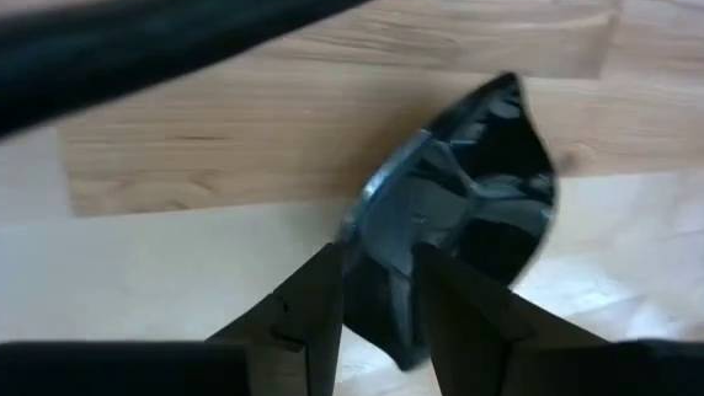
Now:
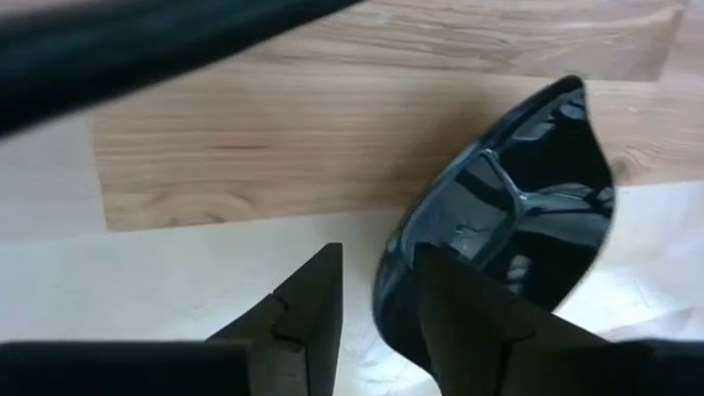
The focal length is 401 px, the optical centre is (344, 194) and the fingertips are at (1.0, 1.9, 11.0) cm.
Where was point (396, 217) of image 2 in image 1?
[353, 206]
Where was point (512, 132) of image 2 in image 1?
[459, 125]
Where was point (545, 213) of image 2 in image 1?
[494, 201]
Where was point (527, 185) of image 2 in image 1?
[477, 175]
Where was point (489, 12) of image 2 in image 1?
[435, 13]
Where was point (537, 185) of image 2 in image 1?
[485, 174]
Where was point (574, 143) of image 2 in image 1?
[517, 135]
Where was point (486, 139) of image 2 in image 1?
[436, 132]
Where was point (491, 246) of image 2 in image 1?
[446, 233]
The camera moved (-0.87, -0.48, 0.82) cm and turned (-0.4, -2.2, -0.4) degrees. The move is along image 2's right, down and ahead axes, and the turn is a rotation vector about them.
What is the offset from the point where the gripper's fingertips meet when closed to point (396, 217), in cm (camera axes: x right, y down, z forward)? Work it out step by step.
Same point in image 1: (353, 206)
Lens distortion: small
Without the rotation = (353, 206) rotated by (0.4, 2.2, 0.4) degrees = (368, 203)
Shift in x = 368 - 396 = -28 px
Pixels from centre = 368 - 344 = 24 px
Depth = (focal length * move right - pixels from centre * move ahead) / shift = (401 * (-0.87) - 24 * 0.82) / (-28) = (-348.87 - 19.68) / (-28) = -368.55 / (-28) = 13.2 cm
Right of the camera = (x - centre x) * depth / focal length = (396 - 344) * 13.2 / 401 = 1.7 cm
Down from the camera = (y - centre y) * depth / focal length = (217 - 194) * 13.2 / 401 = 0.8 cm
From the fingertips = (right, down, depth) - fingertips = (1.7, 0.8, 13.2) - (1.0, 1.9, 11.0) = (0.7, -1.1, 2.2) cm
Would the fingertips close on that exact spot? no
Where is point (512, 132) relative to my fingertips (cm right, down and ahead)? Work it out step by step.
Same point in image 1: (459, 125)
Lens distortion: small
Without the rotation = (459, 125) rotated by (0.4, 2.2, 0.4) degrees = (477, 122)
Shift in x = 477 - 512 = -35 px
Pixels from centre = 477 - 344 = 133 px
Depth = (focal length * move right - pixels from centre * move ahead) / shift = (401 * (-0.87) - 133 * 0.82) / (-35) = (-348.87 - 109.06) / (-35) = -457.93 / (-35) = 13.1 cm
Right of the camera = (x - centre x) * depth / focal length = (512 - 344) * 13.1 / 401 = 5.5 cm
Down from the camera = (y - centre y) * depth / focal length = (132 - 194) * 13.1 / 401 = -2.0 cm
From the fingertips = (right, down, depth) - fingertips = (5.5, -2.0, 13.1) - (1.0, 1.9, 11.0) = (4.5, -3.9, 2.1) cm
Would the fingertips close on that exact spot? no
